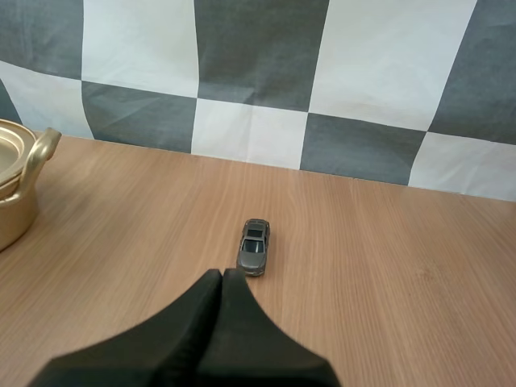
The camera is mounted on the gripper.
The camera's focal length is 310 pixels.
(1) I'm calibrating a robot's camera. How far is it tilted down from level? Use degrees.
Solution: 35 deg.
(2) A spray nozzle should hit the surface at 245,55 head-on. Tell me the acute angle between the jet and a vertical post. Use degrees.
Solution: 85 deg.
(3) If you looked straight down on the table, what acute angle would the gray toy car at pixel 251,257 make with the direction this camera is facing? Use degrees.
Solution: 2 deg.
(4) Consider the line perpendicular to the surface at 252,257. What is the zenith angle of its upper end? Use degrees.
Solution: 14 deg.
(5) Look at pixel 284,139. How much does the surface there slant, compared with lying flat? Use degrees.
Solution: 68 deg.
